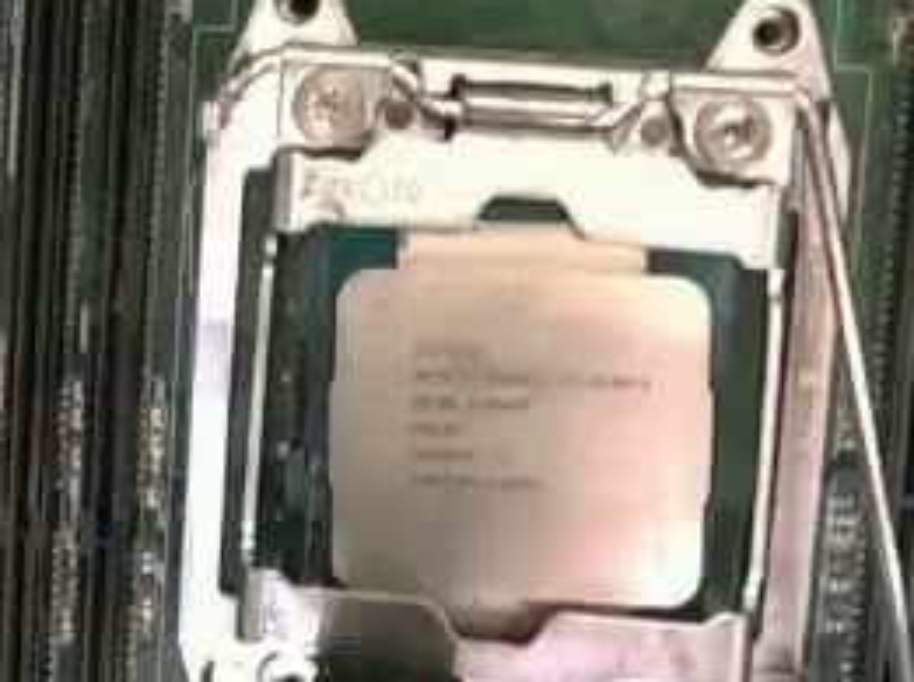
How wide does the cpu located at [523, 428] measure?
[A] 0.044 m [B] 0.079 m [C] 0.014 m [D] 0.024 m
[A]
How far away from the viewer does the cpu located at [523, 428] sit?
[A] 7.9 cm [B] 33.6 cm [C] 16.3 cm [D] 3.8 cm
[C]
